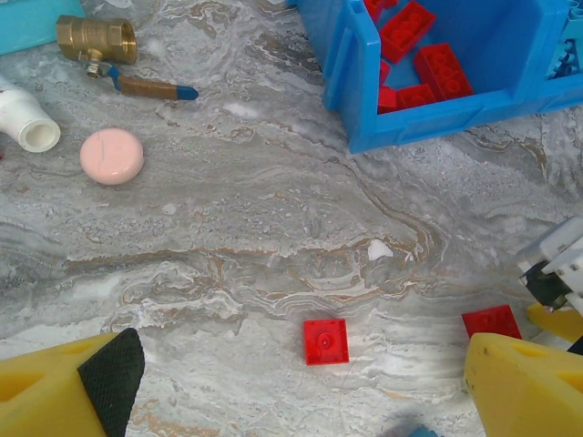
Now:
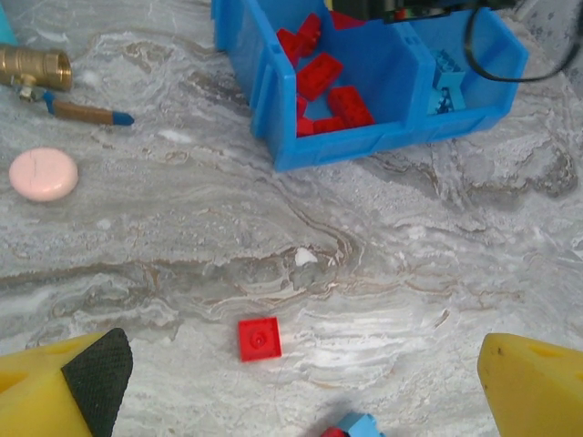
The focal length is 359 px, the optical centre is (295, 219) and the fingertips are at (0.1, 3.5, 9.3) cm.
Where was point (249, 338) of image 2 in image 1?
[315, 338]
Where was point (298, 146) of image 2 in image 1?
[378, 124]
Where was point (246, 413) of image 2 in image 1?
[309, 416]
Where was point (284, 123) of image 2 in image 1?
[363, 97]
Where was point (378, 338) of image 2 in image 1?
[458, 347]
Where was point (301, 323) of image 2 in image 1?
[372, 325]
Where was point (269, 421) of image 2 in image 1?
[332, 427]
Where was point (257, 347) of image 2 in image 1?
[323, 349]
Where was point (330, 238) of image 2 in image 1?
[408, 229]
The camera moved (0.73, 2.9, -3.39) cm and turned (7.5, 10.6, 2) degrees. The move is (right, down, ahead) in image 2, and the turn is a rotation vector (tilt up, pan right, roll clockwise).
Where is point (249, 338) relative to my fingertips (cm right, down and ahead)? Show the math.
Same point in image 1: (315, 338)
Lens distortion: small
With the camera's turn undone = (315, 338) rotated by (-7.5, -10.6, -2) degrees = (253, 394)
Disparity in y = 394 − 338 = 56 px
Pixels from centre = 394 − 219 = 175 px
Depth = (focal length × move down − pixels from centre × move ahead) / disparity = (359 × 2.9 − 175 × (-3.39)) / 56 = (1041.1 − (-593.25)) / 56 = 1634.35 / 56 = 29.2 cm
Right of the camera = (x − centre x) × depth / focal length = (249 − 295) × 29.2 / 359 = -3.7 cm
Down from the camera = (y − centre y) × depth / focal length = (338 − 219) × 29.2 / 359 = 9.7 cm
From the fingertips = (right, down, depth) − fingertips = (-3.7, 9.7, 29.2) − (0.1, 3.5, 9.3) = (-3.8, 6.2, 19.9) cm
Between the fingers? no
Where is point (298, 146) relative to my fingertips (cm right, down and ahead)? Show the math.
Same point in image 1: (378, 124)
Lens distortion: small
With the camera's turn undone = (378, 124) rotated by (-7.5, -10.6, -2) degrees = (306, 173)
Disparity in y = 173 − 146 = 27 px
Pixels from centre = 173 − 219 = -46 px
Depth = (focal length × move down − pixels from centre × move ahead) / disparity = (359 × 2.9 − (-46) × (-3.39)) / 27 = (1041.1 − 155.94) / 27 = 885.16 / 27 = 32.8 cm
Right of the camera = (x − centre x) × depth / focal length = (298 − 295) × 32.8 / 359 = 0.3 cm
Down from the camera = (y − centre y) × depth / focal length = (146 − 219) × 32.8 / 359 = -6.7 cm
From the fingertips = (right, down, depth) − fingertips = (0.3, -6.7, 32.8) − (0.1, 3.5, 9.3) = (0.2, -10.2, 23.5) cm
Between the fingers? no
